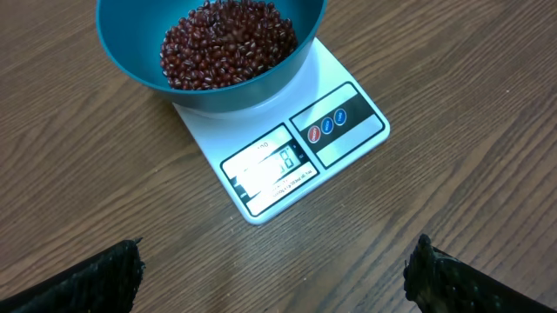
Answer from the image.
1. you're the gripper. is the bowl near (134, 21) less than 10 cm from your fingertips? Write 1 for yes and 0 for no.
0
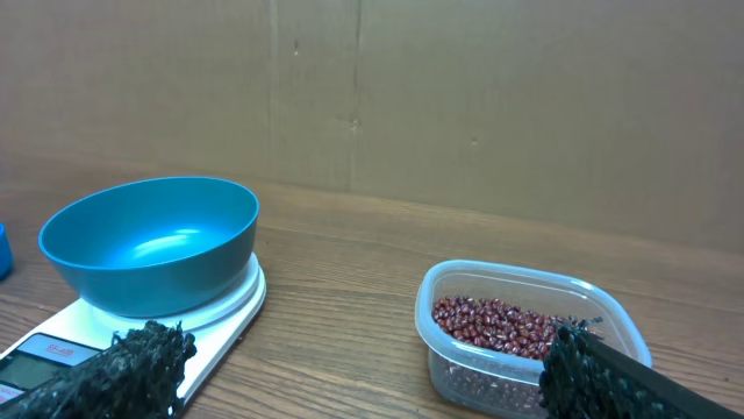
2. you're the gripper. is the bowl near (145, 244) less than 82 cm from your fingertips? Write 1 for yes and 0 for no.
1
